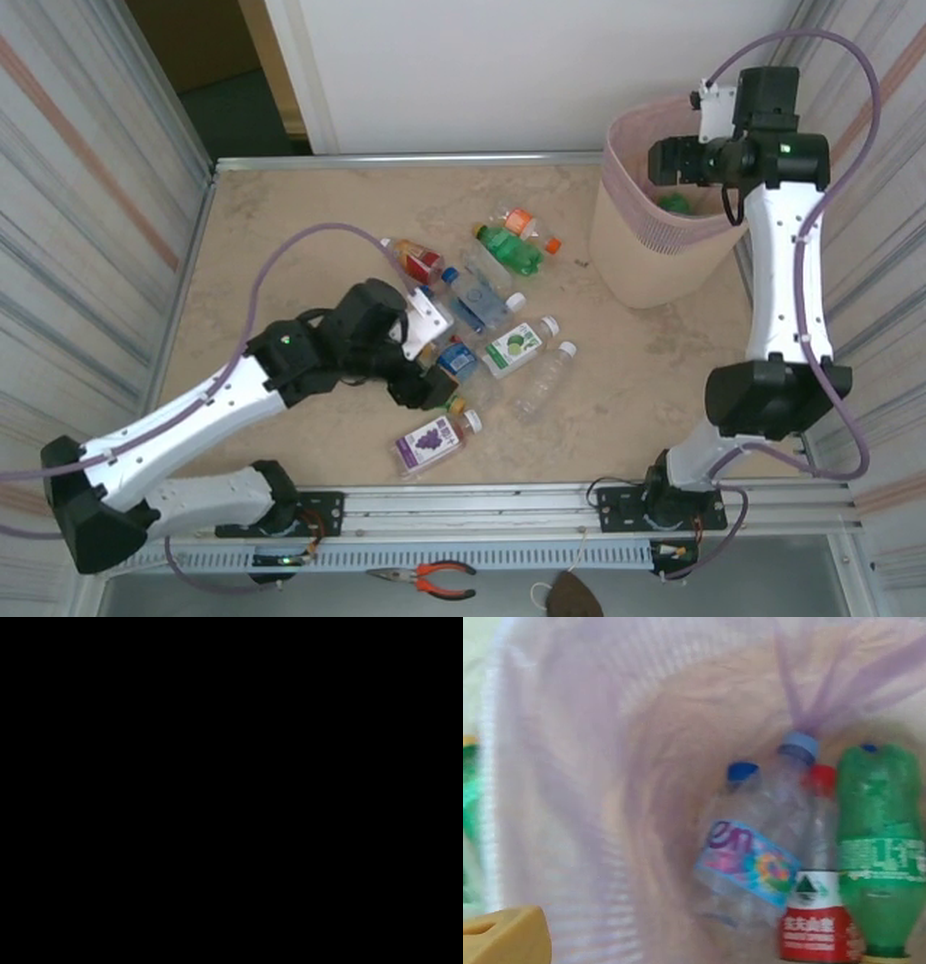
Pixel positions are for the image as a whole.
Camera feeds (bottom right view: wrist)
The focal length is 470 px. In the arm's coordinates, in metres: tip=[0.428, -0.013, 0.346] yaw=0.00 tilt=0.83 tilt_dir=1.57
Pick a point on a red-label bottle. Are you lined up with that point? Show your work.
Red-label bottle: at (822, 921)
Going straight down, the gripper lands at: (747, 934)
Error right in the image: about 0.055 m
Error up in the image: about 0.009 m
Image right, in the arm's axes = (cos(yaw), sin(yaw)) = (cos(0.00), sin(0.00)) = (1.000, 0.000)
Image up, in the arm's axes = (-sin(yaw), cos(yaw)) = (0.000, 1.000)
Move = error right * image right + error up * image up = 0.055 * (1.000, 0.000) + 0.009 * (0.000, 1.000) = (0.055, 0.009) m
Goal = tip + move = (0.428, -0.013) + (0.055, 0.009) = (0.483, -0.004) m
Distance to move = sqrt(0.055^2 + 0.009^2) = 0.056 m
Lined up (within 0.02 m)? 0.056 >= 0.02, so no
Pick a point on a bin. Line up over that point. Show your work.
Bin: at (577, 834)
Going straight down, the gripper lands at: (747, 934)
Error right in the image: about -0.062 m
Error up in the image: about 0.034 m
Image right, in the arm's axes = (cos(yaw), sin(yaw)) = (cos(0.00), sin(0.00)) = (1.000, 0.000)
Image up, in the arm's axes = (-sin(yaw), cos(yaw)) = (0.000, 1.000)
Move = error right * image right + error up * image up = -0.062 * (1.000, 0.000) + 0.034 * (0.000, 1.000) = (-0.062, 0.034) m
Goal = tip + move = (0.428, -0.013) + (-0.062, 0.034) = (0.366, 0.021) m
Distance to move = sqrt((-0.062)^2 + 0.034^2) = 0.071 m
Lined up to begin with (within 0.02 m)? 0.071 >= 0.02, so no
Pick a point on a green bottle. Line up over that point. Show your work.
Green bottle: at (878, 847)
Going straight down, the gripper lands at: (747, 934)
Error right in the image: about 0.087 m
Error up in the image: about 0.054 m
Image right, in the arm's axes = (cos(yaw), sin(yaw)) = (cos(0.00), sin(0.00)) = (1.000, 0.000)
Image up, in the arm's axes = (-sin(yaw), cos(yaw)) = (0.000, 1.000)
Move = error right * image right + error up * image up = 0.087 * (1.000, 0.000) + 0.054 * (0.000, 1.000) = (0.087, 0.054) m
Goal = tip + move = (0.428, -0.013) + (0.087, 0.054) = (0.515, 0.041) m
Distance to move = sqrt(0.087^2 + 0.054^2) = 0.102 m
Lined up to begin with (within 0.02 m)? 0.102 >= 0.02, so no
